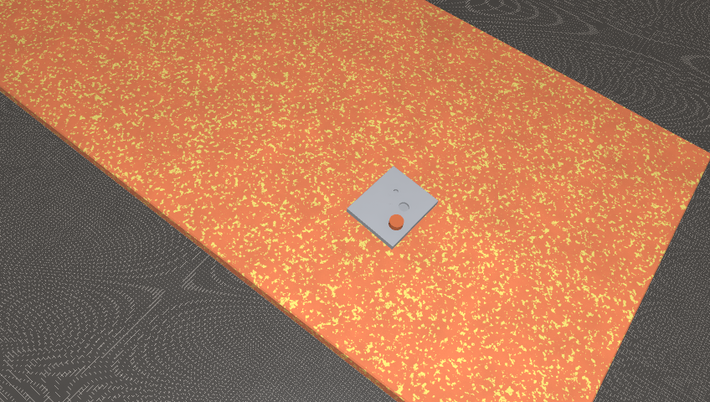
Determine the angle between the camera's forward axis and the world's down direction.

30 degrees.

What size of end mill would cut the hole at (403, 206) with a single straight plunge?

1.4 cm.

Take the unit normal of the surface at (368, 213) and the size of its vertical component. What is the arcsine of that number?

90 degrees.

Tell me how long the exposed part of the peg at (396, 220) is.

0.9 cm.

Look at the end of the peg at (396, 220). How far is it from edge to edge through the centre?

1.9 cm.

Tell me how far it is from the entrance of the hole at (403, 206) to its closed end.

0.3 cm.

